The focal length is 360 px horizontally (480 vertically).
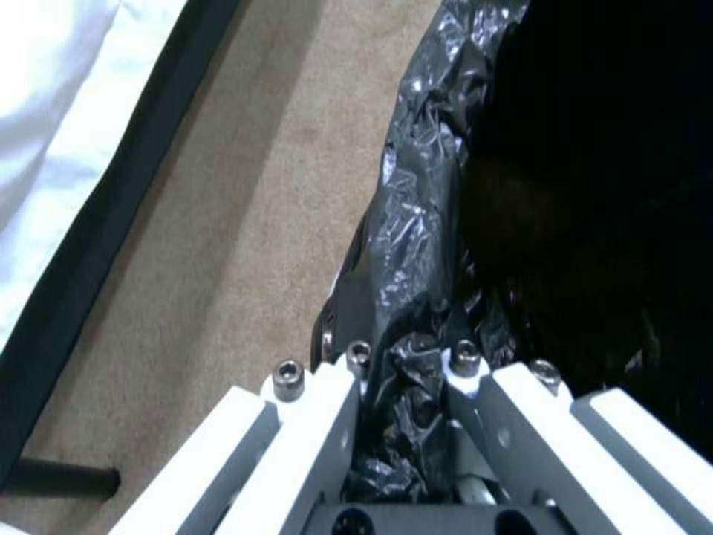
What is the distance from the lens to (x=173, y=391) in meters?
0.478

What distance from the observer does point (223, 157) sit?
0.610 meters

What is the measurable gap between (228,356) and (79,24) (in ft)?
1.208

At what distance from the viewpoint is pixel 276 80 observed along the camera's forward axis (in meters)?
0.673

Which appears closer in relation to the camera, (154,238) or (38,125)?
(38,125)

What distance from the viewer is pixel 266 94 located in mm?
661

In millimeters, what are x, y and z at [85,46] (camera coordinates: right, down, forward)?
(-142, -86, 189)

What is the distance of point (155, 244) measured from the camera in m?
0.548

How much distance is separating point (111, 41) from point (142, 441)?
38.2 centimetres

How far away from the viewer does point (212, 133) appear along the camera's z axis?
624 mm

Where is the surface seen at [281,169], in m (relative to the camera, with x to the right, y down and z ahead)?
(-0.124, -0.121, 0.610)

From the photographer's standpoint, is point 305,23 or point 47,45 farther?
point 305,23

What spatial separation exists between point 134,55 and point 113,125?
0.123 ft

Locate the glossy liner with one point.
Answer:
(422, 222)

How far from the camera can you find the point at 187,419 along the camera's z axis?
467mm

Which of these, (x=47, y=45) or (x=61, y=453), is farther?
(x=61, y=453)

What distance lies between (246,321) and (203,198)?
17.8 cm

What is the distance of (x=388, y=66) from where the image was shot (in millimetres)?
705
